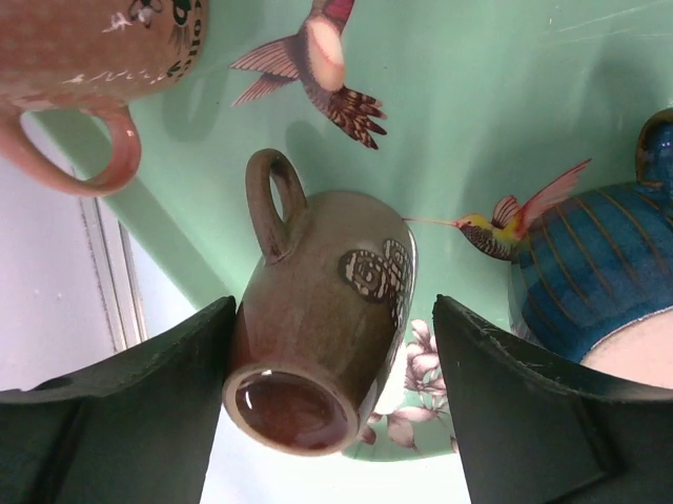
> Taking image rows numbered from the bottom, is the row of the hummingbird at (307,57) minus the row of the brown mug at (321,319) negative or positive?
positive
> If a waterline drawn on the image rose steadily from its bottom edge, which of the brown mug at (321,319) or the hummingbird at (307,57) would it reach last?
the hummingbird
